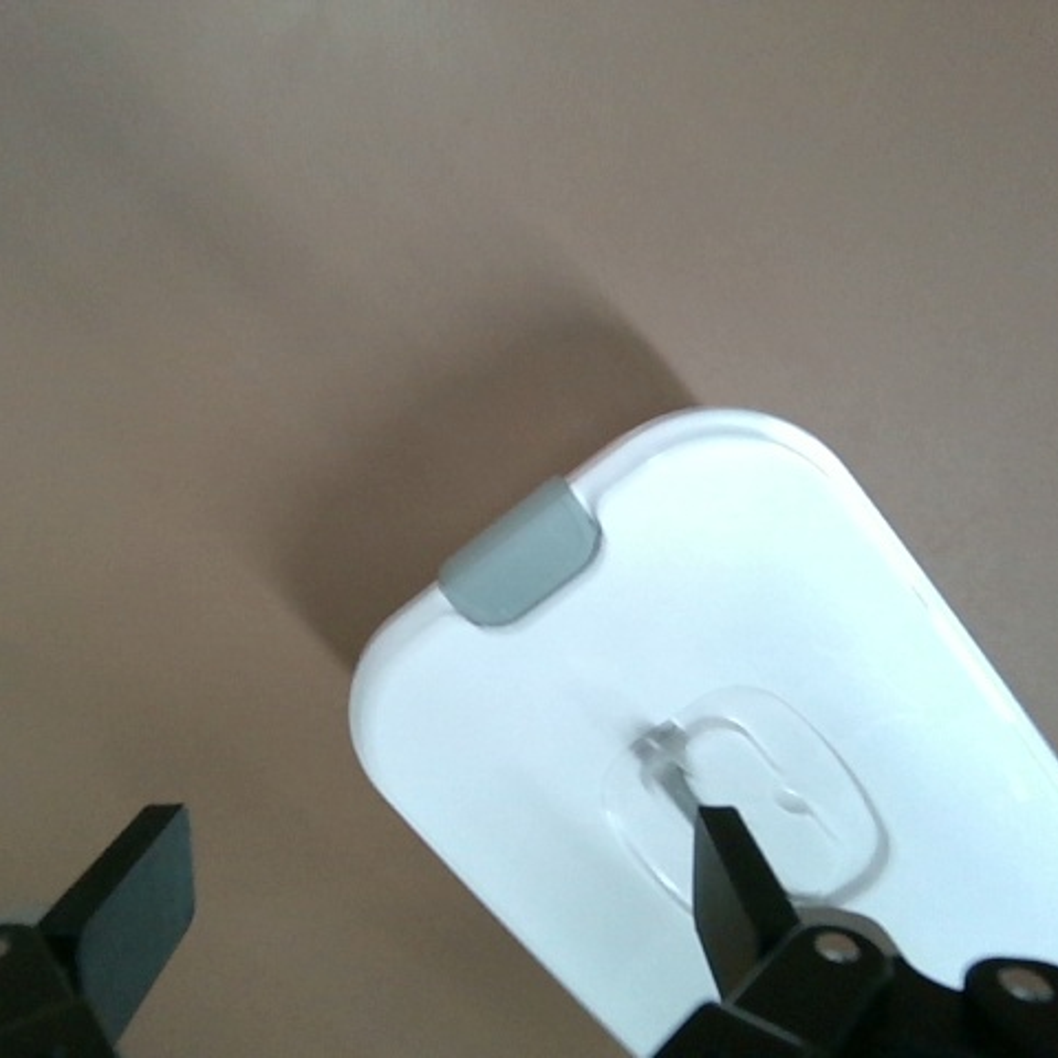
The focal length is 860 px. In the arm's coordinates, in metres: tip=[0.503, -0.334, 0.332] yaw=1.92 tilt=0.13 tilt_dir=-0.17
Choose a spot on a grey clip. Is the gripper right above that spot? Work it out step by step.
Grey clip: at (521, 554)
Where the gripper would land: (502, 602)
Error right in the image ≈ 0.007 m
Error up in the image ≈ 0.020 m
Image right, in the arm's axes = (cos(yaw), sin(yaw)) = (cos(1.92), sin(1.92)) = (-0.342, 0.940)
Image up, in the arm's axes = (-sin(yaw), cos(yaw)) = (-0.940, -0.342)
Move = error right * image right + error up * image up = 0.007 * (-0.342, 0.940) + 0.020 * (-0.940, -0.342) = (-0.021, 0.000) m
Goal = tip + move = (0.503, -0.334) + (-0.021, 0.000) = (0.482, -0.334) m
Length of the move = sqrt((-0.021)^2 + 0.000^2) = 0.021 m
Lined up (within 0.02 m)? 0.021 >= 0.02, so no
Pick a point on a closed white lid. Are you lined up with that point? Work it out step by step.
Closed white lid: at (754, 662)
Where the gripper would land: (502, 602)
Error right in the image ≈ 0.103 m
Error up in the image ≈ -0.030 m
Image right, in the arm's axes = (cos(yaw), sin(yaw)) = (cos(1.92), sin(1.92)) = (-0.342, 0.940)
Image up, in the arm's axes = (-sin(yaw), cos(yaw)) = (-0.940, -0.342)
Move = error right * image right + error up * image up = 0.103 * (-0.342, 0.940) + (-0.030) * (-0.940, -0.342) = (-0.007, 0.107) m
Goal = tip + move = (0.503, -0.334) + (-0.007, 0.107) = (0.496, -0.227) m
Length of the move = sqrt((-0.007)^2 + 0.107^2) = 0.107 m
Lined up (within 0.02 m)? 0.107 >= 0.02, so no
